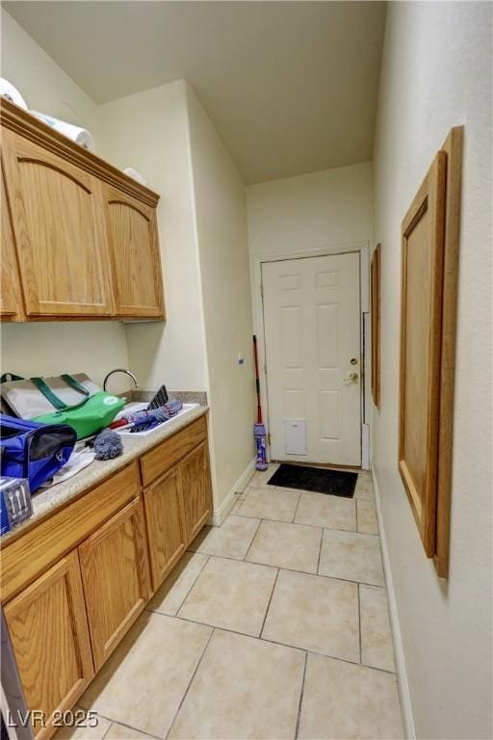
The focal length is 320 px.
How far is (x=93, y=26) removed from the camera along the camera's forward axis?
1.57 meters

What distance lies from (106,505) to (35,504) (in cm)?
31

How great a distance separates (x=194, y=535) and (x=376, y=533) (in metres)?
1.20

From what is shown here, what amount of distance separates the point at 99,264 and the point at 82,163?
465 millimetres

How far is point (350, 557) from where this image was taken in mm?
1908

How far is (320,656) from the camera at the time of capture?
135 cm

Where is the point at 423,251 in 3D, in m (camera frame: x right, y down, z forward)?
(0.46, -0.31, 0.82)

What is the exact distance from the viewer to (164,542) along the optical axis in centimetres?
167

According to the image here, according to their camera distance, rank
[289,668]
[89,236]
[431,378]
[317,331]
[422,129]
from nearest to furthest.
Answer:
[431,378]
[422,129]
[289,668]
[89,236]
[317,331]

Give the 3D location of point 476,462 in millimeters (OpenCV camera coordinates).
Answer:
(381, 153, 525)

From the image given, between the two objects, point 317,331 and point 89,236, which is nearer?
point 89,236

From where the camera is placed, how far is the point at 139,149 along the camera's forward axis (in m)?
2.06

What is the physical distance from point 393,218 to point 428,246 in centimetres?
87

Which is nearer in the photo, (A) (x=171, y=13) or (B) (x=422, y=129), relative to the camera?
(B) (x=422, y=129)

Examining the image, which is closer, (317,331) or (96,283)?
(96,283)

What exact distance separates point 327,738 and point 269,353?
2522 mm

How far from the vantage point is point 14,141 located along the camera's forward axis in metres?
1.23

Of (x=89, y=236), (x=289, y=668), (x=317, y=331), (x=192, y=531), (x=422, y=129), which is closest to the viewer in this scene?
(x=422, y=129)

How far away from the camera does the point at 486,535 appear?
0.48 metres

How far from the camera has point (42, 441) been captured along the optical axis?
1072 mm

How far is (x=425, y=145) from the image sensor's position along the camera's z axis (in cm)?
85

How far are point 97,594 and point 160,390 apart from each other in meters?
1.10

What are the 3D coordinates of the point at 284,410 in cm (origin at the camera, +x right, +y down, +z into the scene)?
(39, 41, 320)
